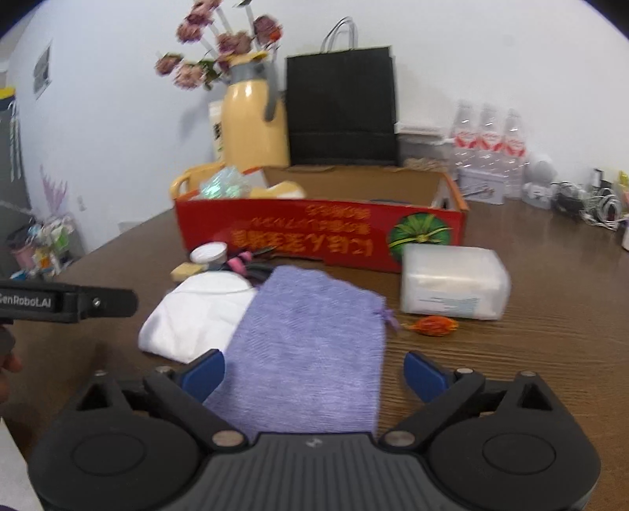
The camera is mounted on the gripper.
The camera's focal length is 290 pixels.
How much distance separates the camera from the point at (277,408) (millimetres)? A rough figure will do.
146 mm
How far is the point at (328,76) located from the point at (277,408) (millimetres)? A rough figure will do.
651 mm
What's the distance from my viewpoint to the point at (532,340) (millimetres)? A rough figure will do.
180 mm
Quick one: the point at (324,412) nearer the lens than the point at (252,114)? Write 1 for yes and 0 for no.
1
